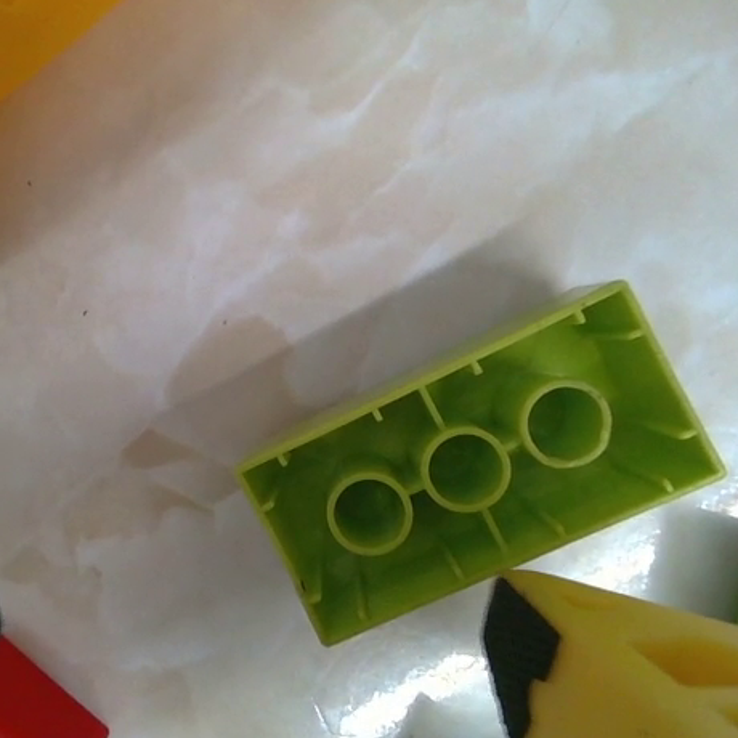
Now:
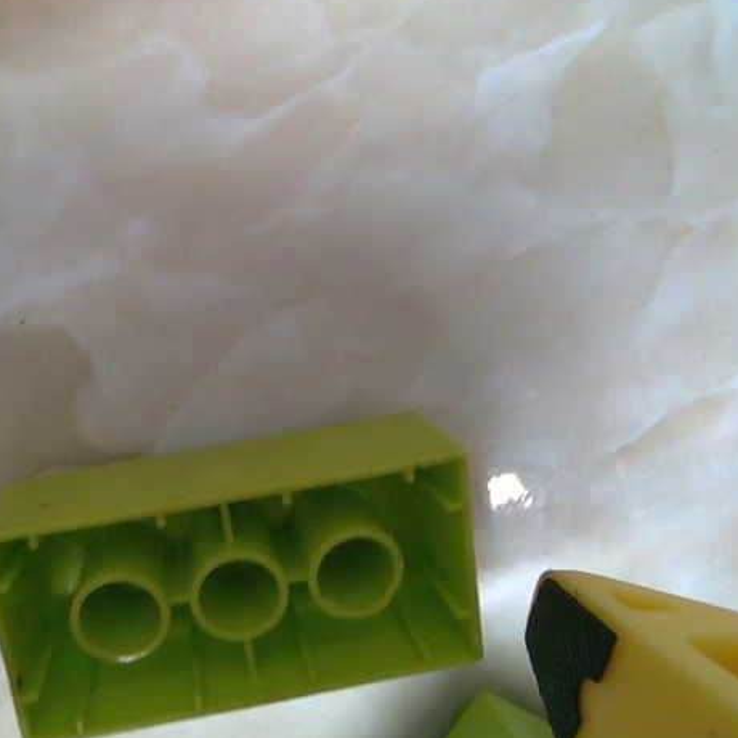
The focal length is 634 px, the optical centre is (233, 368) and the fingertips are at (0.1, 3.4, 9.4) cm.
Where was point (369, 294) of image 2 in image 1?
[498, 207]
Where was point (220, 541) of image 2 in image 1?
[433, 427]
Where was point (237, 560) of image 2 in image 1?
[453, 436]
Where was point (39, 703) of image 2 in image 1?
[323, 603]
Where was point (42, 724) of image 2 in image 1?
[331, 622]
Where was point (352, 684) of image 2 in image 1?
[601, 528]
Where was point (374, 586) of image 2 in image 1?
[588, 434]
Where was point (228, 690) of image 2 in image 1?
[483, 560]
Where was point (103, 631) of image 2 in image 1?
[358, 532]
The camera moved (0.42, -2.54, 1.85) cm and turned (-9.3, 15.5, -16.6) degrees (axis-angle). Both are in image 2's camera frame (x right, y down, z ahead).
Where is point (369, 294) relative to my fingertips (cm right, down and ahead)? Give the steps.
Same point in image 1: (498, 207)
Lens distortion: small
Corrected for the turn = (498, 207) rotated by (9.3, -15.5, 16.6) degrees = (369, 168)
Parallax in y = 168 - 294 = -126 px
Pixels from centre = 168 - 368 = -200 px
Depth = (focal length × move down - pixels from centre × move ahead) / parallax = (634 × (-2.54) - (-200) × 1.85) / (-126) = (-1610.36 - (-370)) / (-126) = -1240.36 / (-126) = 9.8 cm
Right of the camera = (x - centre x) × depth / focal length = (369 - 233) × 9.8 / 634 = 2.1 cm
Down from the camera = (y - centre y) × depth / focal length = (294 - 368) × 9.8 / 634 = -1.1 cm
Offset = (right, down, depth) - fingertips = (2.1, -1.1, 9.8) - (0.1, 3.4, 9.4) = (2.0, -4.5, 0.4) cm
Between the fingers? no
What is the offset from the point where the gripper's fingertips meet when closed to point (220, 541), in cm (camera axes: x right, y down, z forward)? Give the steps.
Same point in image 1: (433, 427)
Lens distortion: small
Corrected for the turn = (433, 427) rotated by (9.3, -15.5, 16.6) degrees = (247, 352)
Parallax in y = 352 - 541 = -189 px
Pixels from centre = 352 - 368 = -16 px
Depth = (focal length × move down - pixels from centre × move ahead) / parallax = (634 × (-2.54) - (-16) × 1.85) / (-189) = (-1610.36 - (-29.6)) / (-189) = -1580.76 / (-189) = 8.4 cm
Right of the camera = (x - centre x) × depth / focal length = (220 - 233) × 8.4 / 634 = -0.2 cm
Down from the camera = (y - centre y) × depth / focal length = (541 - 368) × 8.4 / 634 = 2.3 cm
Offset = (right, down, depth) - fingertips = (-0.2, 2.3, 8.4) - (0.1, 3.4, 9.4) = (-0.3, -1.1, -1.0) cm
Between the fingers? maybe
